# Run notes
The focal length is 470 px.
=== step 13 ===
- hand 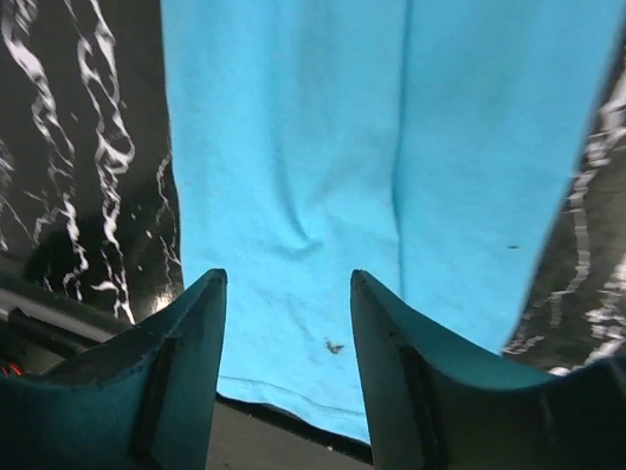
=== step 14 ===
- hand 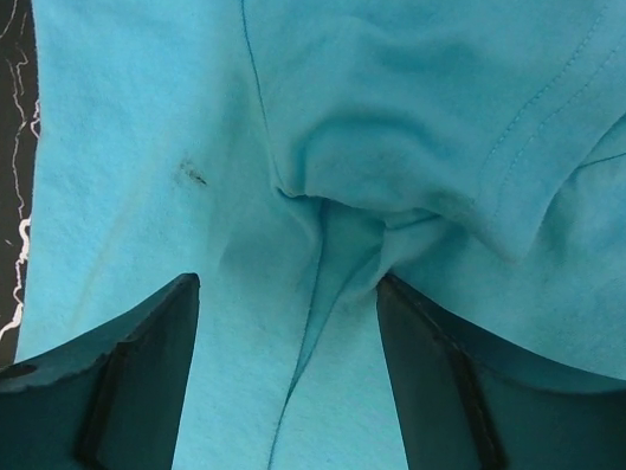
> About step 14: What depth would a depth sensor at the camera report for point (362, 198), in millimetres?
Around 134 millimetres
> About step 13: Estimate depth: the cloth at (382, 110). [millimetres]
Around 215 millimetres
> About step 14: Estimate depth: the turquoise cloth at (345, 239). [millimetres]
Around 148 millimetres
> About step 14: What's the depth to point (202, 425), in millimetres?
Around 180 millimetres
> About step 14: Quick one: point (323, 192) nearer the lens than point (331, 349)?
Yes
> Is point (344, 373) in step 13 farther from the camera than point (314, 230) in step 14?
Yes
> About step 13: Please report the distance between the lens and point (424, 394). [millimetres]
Around 71 millimetres
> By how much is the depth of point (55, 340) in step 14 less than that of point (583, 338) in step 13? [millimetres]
47 millimetres
